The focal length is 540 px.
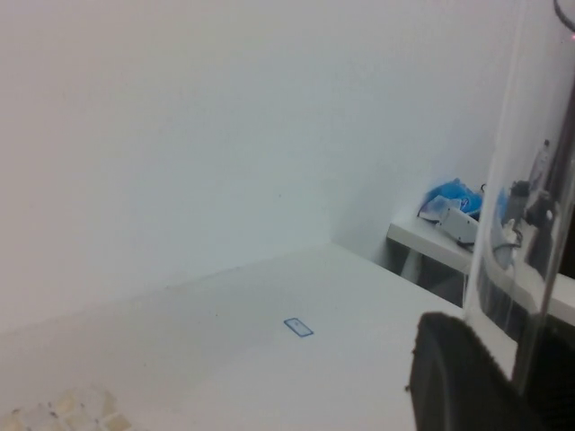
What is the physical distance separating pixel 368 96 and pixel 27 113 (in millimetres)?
428

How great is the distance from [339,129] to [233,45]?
0.212 m

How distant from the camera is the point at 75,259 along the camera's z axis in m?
0.491

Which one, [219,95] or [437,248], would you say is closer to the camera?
[219,95]

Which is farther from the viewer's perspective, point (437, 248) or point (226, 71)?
point (437, 248)

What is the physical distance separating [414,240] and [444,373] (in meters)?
0.801

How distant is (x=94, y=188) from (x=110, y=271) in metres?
0.091

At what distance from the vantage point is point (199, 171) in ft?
1.795

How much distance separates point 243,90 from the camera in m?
0.545

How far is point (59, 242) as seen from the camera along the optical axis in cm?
47.4

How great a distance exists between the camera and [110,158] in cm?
47.2

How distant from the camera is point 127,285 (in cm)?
54.1

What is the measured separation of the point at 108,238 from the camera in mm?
507

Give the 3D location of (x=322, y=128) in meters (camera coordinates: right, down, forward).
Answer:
(0.050, -0.114, 0.660)

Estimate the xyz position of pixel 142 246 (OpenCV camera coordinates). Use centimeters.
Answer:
(-13.7, 2.3, 53.6)

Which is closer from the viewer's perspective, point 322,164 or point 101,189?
point 101,189

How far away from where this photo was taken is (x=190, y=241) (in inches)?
22.64

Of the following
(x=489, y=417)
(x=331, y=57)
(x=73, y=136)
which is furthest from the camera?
(x=331, y=57)

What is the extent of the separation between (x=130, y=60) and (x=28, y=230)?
16.2cm

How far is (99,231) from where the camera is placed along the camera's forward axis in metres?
0.496

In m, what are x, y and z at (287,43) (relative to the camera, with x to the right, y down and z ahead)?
(0.006, -0.185, 0.563)

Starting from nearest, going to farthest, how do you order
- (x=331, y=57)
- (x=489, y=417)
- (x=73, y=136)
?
(x=489, y=417) → (x=73, y=136) → (x=331, y=57)

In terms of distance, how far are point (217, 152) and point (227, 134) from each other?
0.068ft
